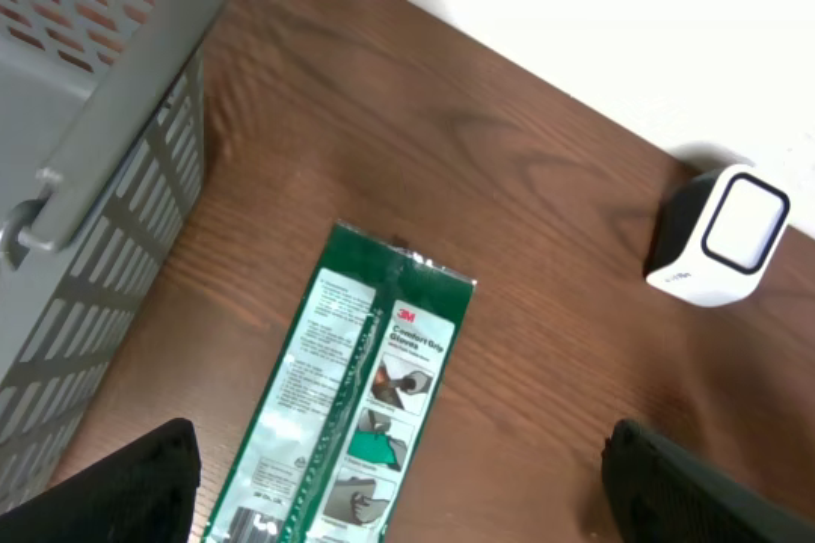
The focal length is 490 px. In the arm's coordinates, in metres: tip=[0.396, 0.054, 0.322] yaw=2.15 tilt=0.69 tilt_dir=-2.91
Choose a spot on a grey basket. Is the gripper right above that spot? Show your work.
Grey basket: at (59, 160)
Where the gripper would land: (291, 384)
Offset right in the picture ≈ -0.084 m
Offset up in the picture ≈ 0.071 m
Picture right, in the arm's axes = (cos(yaw), sin(yaw)) = (cos(2.15), sin(2.15)) = (-0.547, 0.837)
Picture up, in the arm's axes = (-sin(yaw), cos(yaw)) = (-0.837, -0.547)
Move = offset right * picture right + offset up * picture up = -0.084 * (-0.547, 0.837) + 0.071 * (-0.837, -0.547) = (-0.013, -0.109) m
New position = tip + move = (0.396, 0.054) + (-0.013, -0.109) = (0.383, -0.055) m
Length of the move = sqrt((-0.013)^2 + (-0.109)^2) = 0.110 m
Lined up (within 0.02 m)? 0.110 >= 0.02, so no
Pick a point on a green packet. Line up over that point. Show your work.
Green packet: at (331, 439)
Where the gripper would land: (291, 384)
Offset right in the picture ≈ 0.033 m
Offset up in the picture ≈ -0.043 m
Picture right, in the arm's axes = (cos(yaw), sin(yaw)) = (cos(2.15), sin(2.15)) = (-0.547, 0.837)
Picture up, in the arm's axes = (-sin(yaw), cos(yaw)) = (-0.837, -0.547)
Move = offset right * picture right + offset up * picture up = 0.033 * (-0.547, 0.837) + (-0.043) * (-0.837, -0.547) = (0.018, 0.051) m
New position = tip + move = (0.396, 0.054) + (0.018, 0.051) = (0.414, 0.105) m
Length of the move = sqrt(0.018^2 + 0.051^2) = 0.054 m
Lined up already (within 0.02 m)? 0.054 >= 0.02, so no
